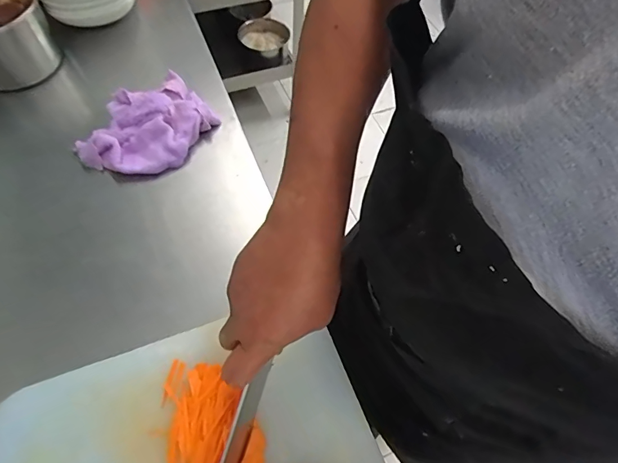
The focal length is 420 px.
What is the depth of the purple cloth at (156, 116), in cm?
60.1
